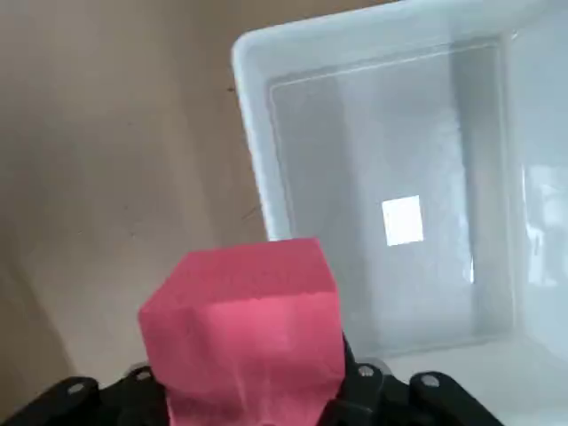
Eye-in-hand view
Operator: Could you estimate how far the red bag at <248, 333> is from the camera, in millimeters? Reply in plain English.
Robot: The z-distance from the camera to the red bag at <248, 333> is 99mm.
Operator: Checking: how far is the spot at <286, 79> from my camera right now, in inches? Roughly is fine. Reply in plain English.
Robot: From the lens, the spot at <286, 79> is about 12in away.
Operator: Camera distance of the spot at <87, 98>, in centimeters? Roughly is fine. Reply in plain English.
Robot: In camera coordinates, the spot at <87, 98> has a depth of 32cm.
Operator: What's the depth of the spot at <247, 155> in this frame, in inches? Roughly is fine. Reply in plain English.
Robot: The z-distance from the camera to the spot at <247, 155> is 13in.
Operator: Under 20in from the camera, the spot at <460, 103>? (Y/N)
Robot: Y.
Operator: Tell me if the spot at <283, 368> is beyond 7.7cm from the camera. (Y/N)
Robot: Y.
